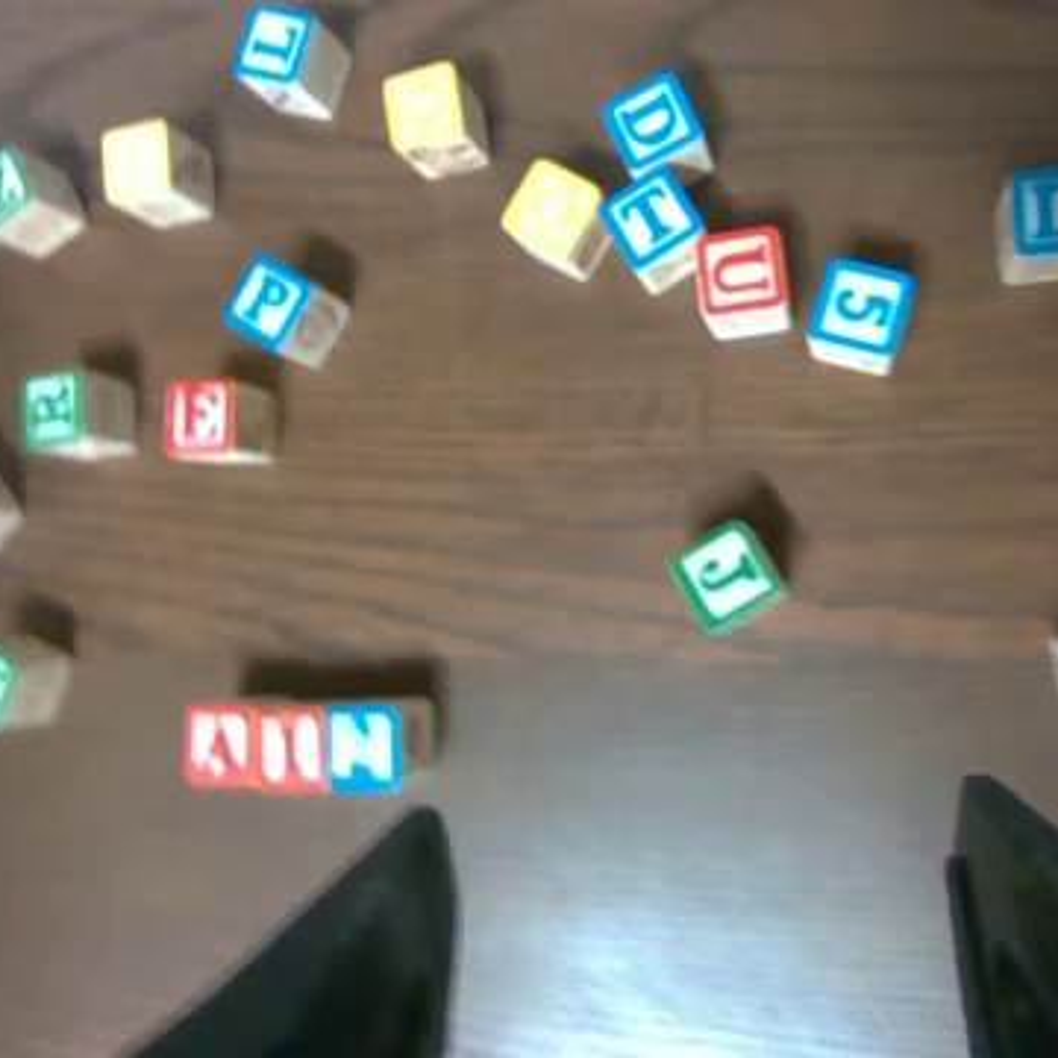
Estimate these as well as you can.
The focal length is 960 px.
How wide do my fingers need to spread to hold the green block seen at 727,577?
Looks like 3.1 cm.
